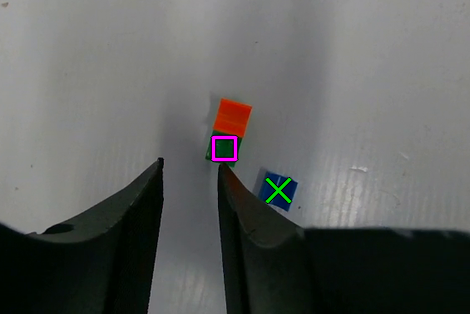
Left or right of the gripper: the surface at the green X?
right
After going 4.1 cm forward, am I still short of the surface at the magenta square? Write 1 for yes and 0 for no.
0
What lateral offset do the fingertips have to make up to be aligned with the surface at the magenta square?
right: 1.7 cm
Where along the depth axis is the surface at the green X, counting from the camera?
16.6 cm
